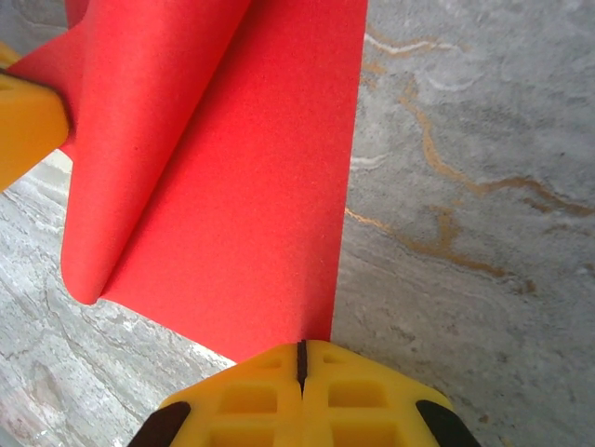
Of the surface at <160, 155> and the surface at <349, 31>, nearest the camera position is the surface at <349, 31>.
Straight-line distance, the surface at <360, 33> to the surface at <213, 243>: 0.064 m.
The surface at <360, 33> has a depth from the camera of 0.069 m.
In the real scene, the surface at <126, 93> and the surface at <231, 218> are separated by 0.037 m, point to point.
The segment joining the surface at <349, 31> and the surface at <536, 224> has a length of 0.049 m.
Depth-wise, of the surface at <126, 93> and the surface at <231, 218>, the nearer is the surface at <126, 93>.
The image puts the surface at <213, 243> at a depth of 0.101 m.
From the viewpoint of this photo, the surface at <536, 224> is 0.062 m away.
